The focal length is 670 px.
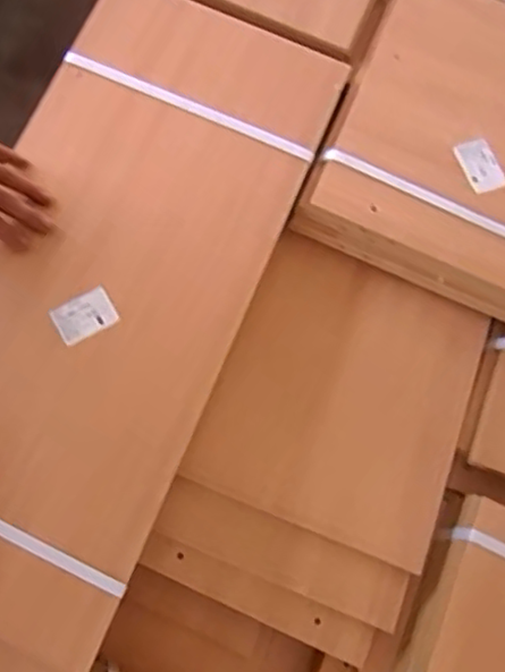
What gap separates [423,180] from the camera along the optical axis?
78.1cm

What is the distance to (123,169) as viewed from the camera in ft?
2.439

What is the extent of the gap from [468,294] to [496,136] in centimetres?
18.3

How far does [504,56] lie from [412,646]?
662mm

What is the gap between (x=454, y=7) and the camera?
85.7 cm

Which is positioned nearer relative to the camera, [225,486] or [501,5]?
[225,486]

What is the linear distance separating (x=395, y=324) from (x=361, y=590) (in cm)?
28.6

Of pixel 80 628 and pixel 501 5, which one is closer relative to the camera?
pixel 80 628

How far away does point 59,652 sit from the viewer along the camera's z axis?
57.5cm

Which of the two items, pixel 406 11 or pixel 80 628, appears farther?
pixel 406 11

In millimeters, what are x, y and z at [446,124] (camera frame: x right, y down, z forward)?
(205, -236, 804)

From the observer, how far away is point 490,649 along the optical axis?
71.9cm

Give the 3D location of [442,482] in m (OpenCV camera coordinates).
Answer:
(0.191, 0.155, 0.763)

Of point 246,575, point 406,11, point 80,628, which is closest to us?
point 80,628

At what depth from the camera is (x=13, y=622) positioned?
1.865ft

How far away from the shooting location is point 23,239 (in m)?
0.646

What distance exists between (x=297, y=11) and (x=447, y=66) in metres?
0.183

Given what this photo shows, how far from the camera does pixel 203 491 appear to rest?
2.359 ft

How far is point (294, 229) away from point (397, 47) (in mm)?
243

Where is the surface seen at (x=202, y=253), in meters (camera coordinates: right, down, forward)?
(-0.061, -0.092, 0.753)

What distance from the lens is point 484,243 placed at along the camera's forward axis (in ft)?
2.525

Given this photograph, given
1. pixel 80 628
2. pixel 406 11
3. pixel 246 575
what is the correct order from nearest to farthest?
pixel 80 628 → pixel 246 575 → pixel 406 11

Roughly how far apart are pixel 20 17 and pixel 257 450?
1301 mm
